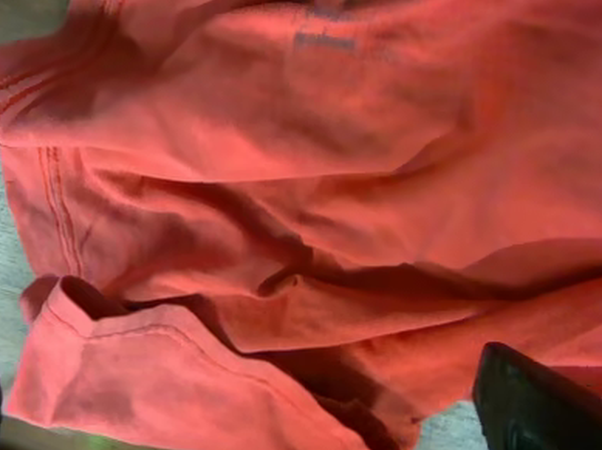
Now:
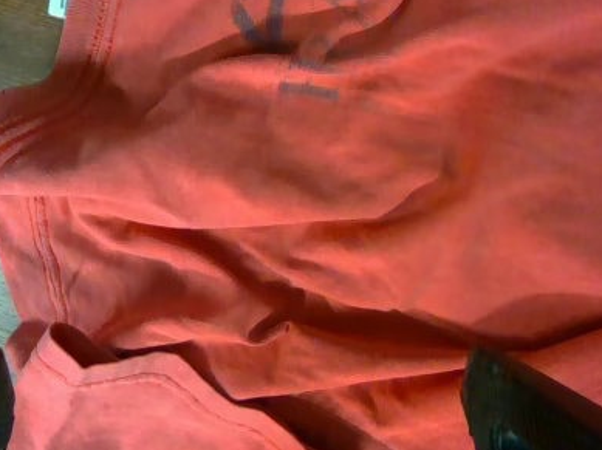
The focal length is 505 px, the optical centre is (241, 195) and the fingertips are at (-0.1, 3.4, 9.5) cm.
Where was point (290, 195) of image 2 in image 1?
[304, 148]
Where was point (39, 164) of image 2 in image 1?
[53, 115]
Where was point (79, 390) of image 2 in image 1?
[90, 342]
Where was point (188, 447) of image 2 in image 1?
[196, 397]
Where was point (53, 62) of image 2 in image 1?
[65, 14]
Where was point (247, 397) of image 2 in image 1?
[254, 350]
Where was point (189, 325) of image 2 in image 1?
[198, 277]
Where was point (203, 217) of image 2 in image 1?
[217, 169]
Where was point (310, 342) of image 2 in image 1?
[318, 296]
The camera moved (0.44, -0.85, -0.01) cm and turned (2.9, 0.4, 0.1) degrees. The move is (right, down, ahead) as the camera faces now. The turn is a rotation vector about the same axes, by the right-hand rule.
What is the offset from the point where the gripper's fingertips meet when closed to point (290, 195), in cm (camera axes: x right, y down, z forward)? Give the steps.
Same point in image 1: (304, 148)
Lens distortion: small
Corrected for the turn = (304, 148) rotated by (-2.9, -0.4, -0.1) degrees = (300, 174)
Disparity in y = 174 - 195 = -21 px
Pixels from centre = 174 - 195 = -21 px
Depth = (focal length * move down - pixels from centre * move ahead) / disparity = (505 * (-0.85) - (-21) * (-0.01)) / (-21) = (-429.25 - 0.21) / (-21) = -429.46 / (-21) = 20.5 cm
Right of the camera = (x - centre x) * depth / focal length = (290 - 241) * 20.5 / 505 = 2.0 cm
Down from the camera = (y - centre y) * depth / focal length = (195 - 195) * 20.5 / 505 = 0.0 cm
From the fingertips = (right, down, depth) - fingertips = (2.0, 0.0, 20.5) - (-0.1, 3.4, 9.5) = (2.1, -3.4, 11.0) cm
Between the fingers? no
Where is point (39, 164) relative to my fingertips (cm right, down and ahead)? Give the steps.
Same point in image 1: (53, 115)
Lens distortion: small
Corrected for the turn = (53, 115) rotated by (-2.9, -0.4, -0.1) degrees = (50, 141)
Disparity in y = 141 - 164 = -23 px
Pixels from centre = 141 - 195 = -54 px
Depth = (focal length * move down - pixels from centre * move ahead) / disparity = (505 * (-0.85) - (-54) * (-0.01)) / (-23) = (-429.25 - 0.54) / (-23) = -429.79 / (-23) = 18.7 cm
Right of the camera = (x - centre x) * depth / focal length = (39 - 241) * 18.7 / 505 = -7.5 cm
Down from the camera = (y - centre y) * depth / focal length = (164 - 195) * 18.7 / 505 = -1.1 cm
From the fingertips = (right, down, depth) - fingertips = (-7.5, -1.1, 18.7) - (-0.1, 3.4, 9.5) = (-7.4, -4.5, 9.2) cm
Between the fingers? no
